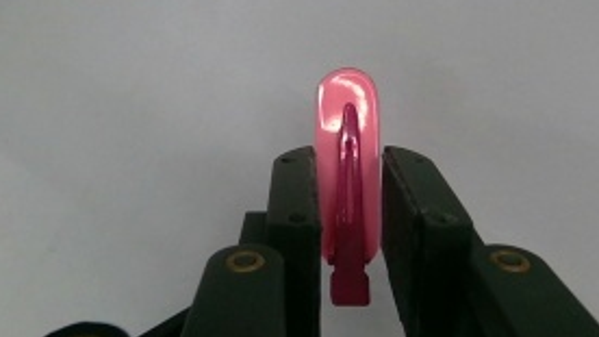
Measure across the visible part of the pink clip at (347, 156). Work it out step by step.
Physical size: about 4.7 cm
Edge pixels: (347, 70), (347, 305)
Apparent size = 305 - 70 = 235 px
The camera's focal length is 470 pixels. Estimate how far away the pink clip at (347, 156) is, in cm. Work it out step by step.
Distance from the camera = focal length * physical size / apparent size = 470 * 4.7 / 235 = 9.4 cm
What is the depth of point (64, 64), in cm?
15.5
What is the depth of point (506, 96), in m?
0.14
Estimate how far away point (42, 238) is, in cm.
15.1
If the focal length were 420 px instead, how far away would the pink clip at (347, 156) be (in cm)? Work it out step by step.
Distance from the camera = focal length * physical size / apparent size = 420 * 4.7 / 235 = 8.4 cm
